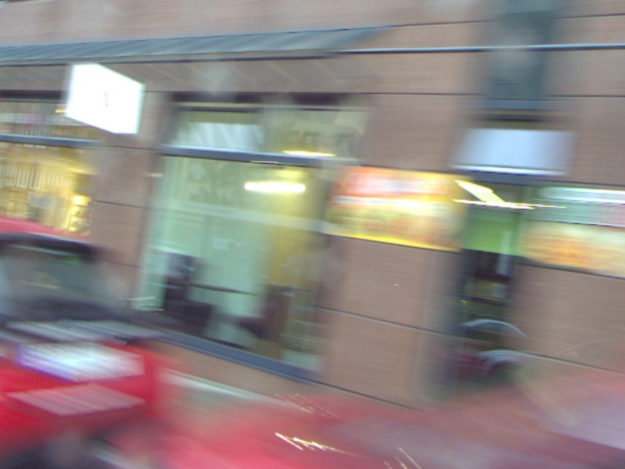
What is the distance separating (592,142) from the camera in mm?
5221

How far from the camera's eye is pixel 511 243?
13.0 metres

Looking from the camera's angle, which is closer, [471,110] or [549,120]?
[471,110]

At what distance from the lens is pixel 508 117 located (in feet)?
21.6

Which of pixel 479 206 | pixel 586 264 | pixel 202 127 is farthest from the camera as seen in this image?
pixel 479 206

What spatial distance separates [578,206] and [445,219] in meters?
1.06

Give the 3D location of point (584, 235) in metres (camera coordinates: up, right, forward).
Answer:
(-0.01, 2.09, 5.22)

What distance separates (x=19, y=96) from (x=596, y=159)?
7619 millimetres

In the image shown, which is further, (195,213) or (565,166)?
(195,213)

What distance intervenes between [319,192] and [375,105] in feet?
17.9

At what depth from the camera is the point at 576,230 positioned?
17.1 feet

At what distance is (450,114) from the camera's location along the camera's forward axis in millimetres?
5843

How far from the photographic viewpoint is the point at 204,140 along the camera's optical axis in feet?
29.5

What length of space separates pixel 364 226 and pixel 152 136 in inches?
118

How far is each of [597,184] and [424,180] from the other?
1391 mm

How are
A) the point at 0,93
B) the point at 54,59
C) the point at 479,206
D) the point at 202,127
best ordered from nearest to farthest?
the point at 54,59, the point at 202,127, the point at 0,93, the point at 479,206

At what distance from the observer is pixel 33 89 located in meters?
8.93

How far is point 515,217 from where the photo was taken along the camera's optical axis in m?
13.1

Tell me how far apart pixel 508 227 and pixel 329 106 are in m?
7.48

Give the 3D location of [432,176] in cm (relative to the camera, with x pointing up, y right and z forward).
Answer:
(48, 105, 588)

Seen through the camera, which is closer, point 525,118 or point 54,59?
point 525,118

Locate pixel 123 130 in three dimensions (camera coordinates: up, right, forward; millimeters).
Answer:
(1189, -2247, 7803)

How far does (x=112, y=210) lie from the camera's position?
7.82 metres
